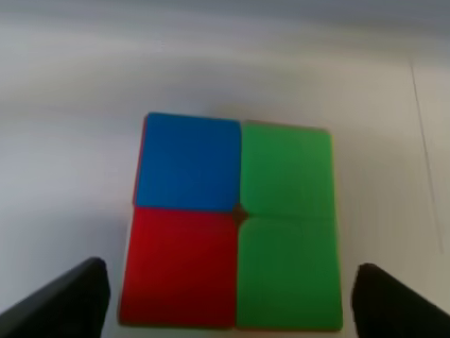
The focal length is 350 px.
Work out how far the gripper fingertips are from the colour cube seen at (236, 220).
2.0 cm.
